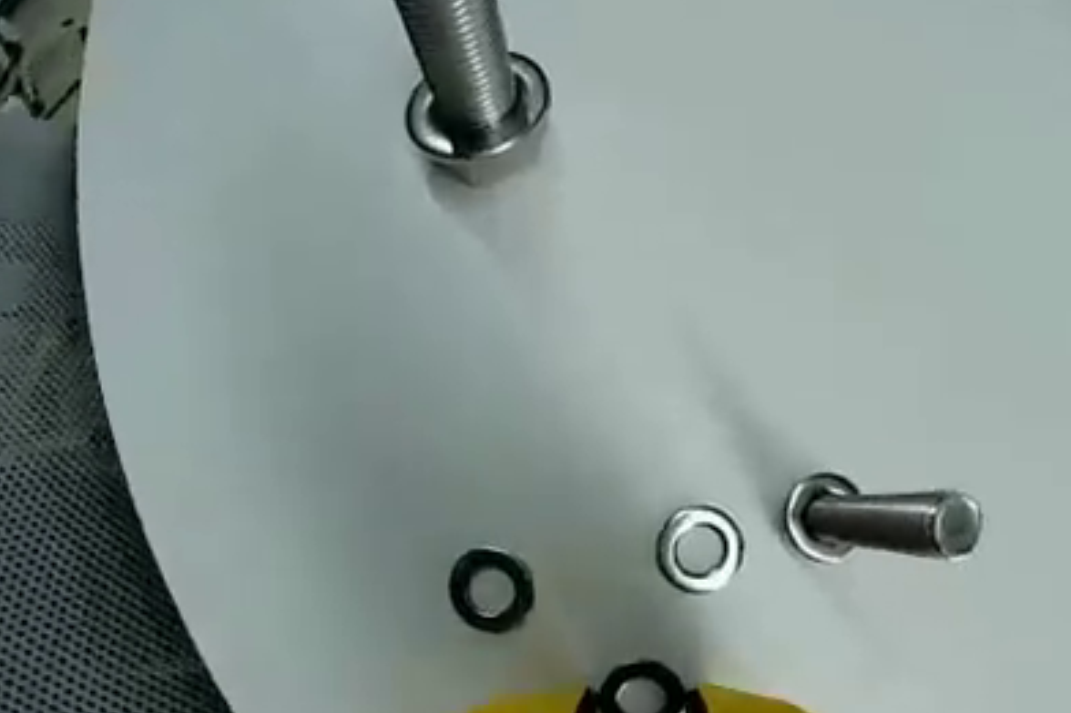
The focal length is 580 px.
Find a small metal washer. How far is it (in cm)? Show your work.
Pixel: (695, 517)
Endpoints: (699, 506), (699, 591)
Apparent size = 591 - 506 = 85 px
Physical size ~ 1.9 cm
Distance from the camera = focal length * physical size / apparent size = 580 * 1.9 / 85 = 13.0 cm
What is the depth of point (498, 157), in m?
0.124
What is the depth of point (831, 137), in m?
0.138
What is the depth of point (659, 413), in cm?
12.9
